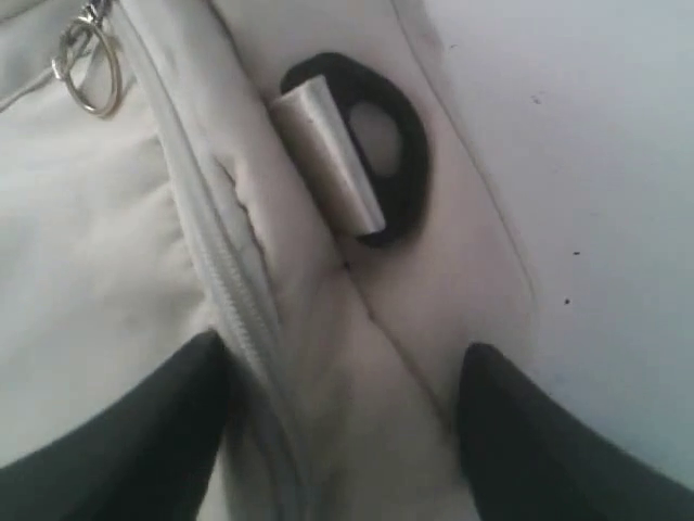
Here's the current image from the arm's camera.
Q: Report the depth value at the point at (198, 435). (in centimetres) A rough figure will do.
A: I'd say 10 cm.
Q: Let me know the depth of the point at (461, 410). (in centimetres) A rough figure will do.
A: Maybe 12 cm.
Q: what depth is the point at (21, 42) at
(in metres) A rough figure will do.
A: About 0.20 m.
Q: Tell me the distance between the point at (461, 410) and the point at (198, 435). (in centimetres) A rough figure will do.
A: It comes to 6 cm.
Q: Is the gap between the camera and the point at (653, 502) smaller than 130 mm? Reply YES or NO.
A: YES
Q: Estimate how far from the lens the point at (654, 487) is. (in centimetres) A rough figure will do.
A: That's 7 cm.
